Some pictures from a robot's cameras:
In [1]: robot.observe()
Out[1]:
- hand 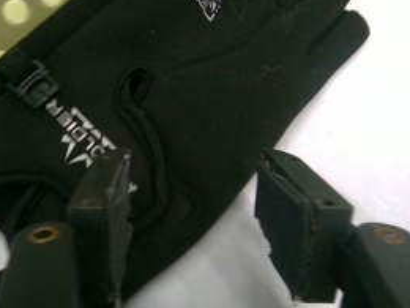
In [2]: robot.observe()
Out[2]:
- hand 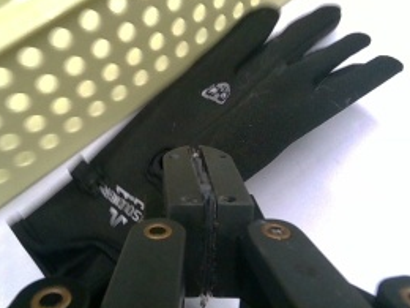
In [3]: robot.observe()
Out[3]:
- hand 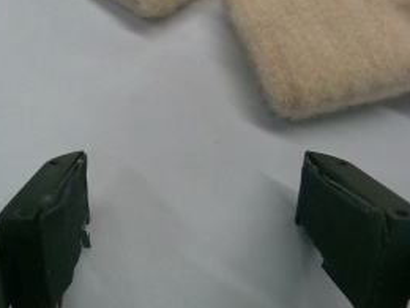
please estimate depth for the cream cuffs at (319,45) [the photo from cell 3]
About 0.127 metres.
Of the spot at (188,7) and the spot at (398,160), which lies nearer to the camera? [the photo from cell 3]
The spot at (398,160).
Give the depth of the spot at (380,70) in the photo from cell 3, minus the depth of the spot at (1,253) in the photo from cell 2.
-0.036 metres.
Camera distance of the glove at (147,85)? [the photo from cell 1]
About 0.113 metres.
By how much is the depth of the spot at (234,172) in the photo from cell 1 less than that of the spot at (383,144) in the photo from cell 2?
0.070 metres.
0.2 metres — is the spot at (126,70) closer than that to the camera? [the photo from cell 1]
Yes.
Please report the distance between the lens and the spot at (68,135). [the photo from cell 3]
About 0.123 metres.
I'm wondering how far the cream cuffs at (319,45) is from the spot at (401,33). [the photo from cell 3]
About 0.030 metres.
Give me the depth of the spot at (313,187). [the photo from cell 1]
About 0.079 metres.
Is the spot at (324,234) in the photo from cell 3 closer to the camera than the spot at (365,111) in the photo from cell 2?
Yes.
